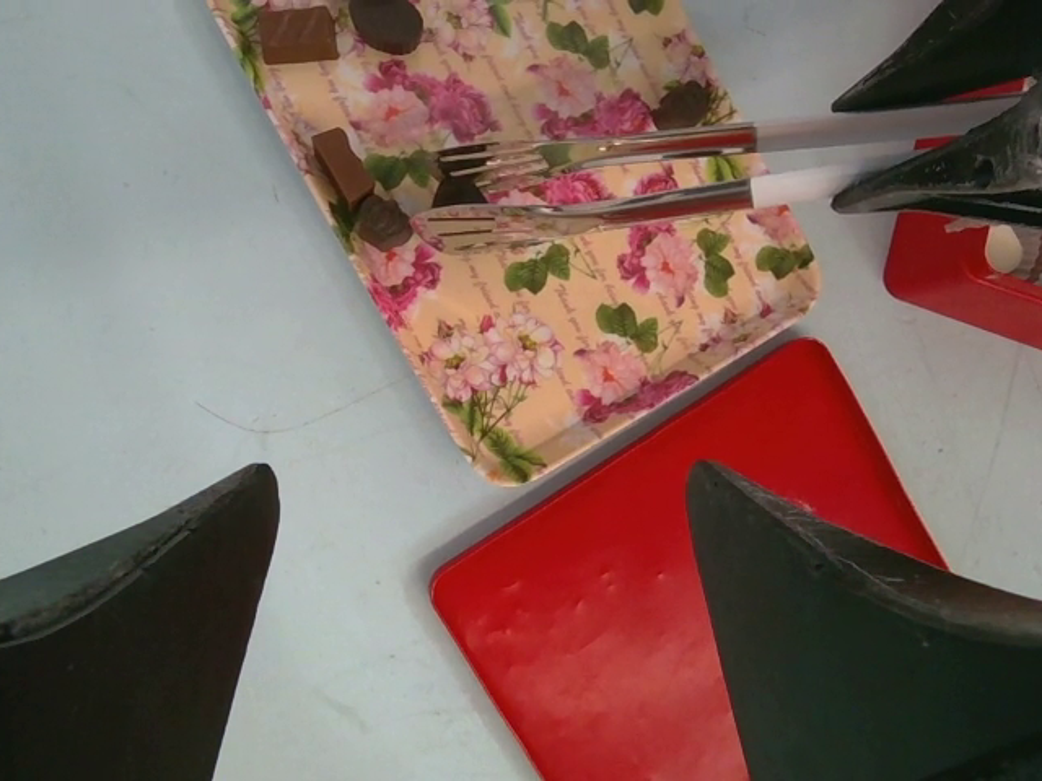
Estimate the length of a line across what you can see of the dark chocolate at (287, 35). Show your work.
Physical size ≈ 3.4 cm
Endpoints: (261, 38), (335, 32)
Size in the image = sqrt((335 - 261)^2 + (38 - 32)^2) = 74 px
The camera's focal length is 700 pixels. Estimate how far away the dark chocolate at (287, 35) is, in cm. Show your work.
Depth = focal length * physical size / size in the image = 700 * 3.4 / 74 = 32.2 cm
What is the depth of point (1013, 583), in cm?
40.2
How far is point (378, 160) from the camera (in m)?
0.348
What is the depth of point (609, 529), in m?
0.362
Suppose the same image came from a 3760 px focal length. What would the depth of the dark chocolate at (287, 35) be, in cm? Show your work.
Depth = focal length * physical size / size in the image = 3760 * 3.4 / 74 = 172.8 cm
